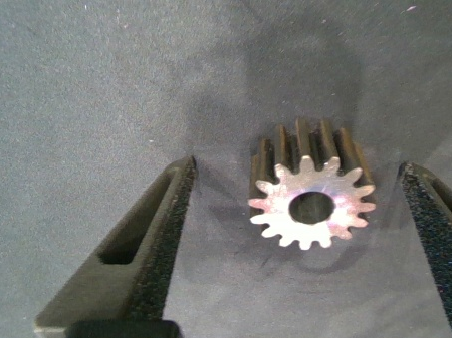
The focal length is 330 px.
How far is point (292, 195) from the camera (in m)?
0.10
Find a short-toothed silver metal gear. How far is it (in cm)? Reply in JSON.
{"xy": [312, 185], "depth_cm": 10.2}
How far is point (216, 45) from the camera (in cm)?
9.9
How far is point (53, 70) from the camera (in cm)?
10.3
